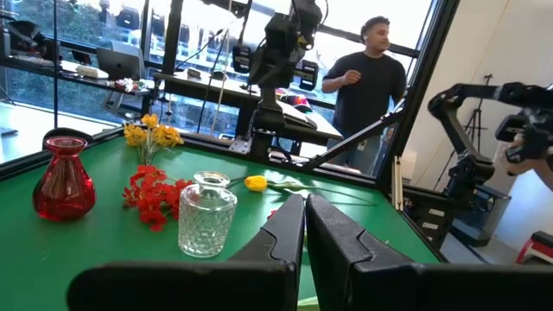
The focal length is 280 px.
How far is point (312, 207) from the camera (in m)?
0.091
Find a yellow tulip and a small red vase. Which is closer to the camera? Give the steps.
Yellow tulip: at (256, 181), depth ≈ 58.9 cm
Small red vase: at (64, 193), depth ≈ 35.6 cm
Compare the depths: 35.6 < 58.9
Answer: small red vase
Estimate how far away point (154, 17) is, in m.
3.048
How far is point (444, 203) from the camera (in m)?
0.829
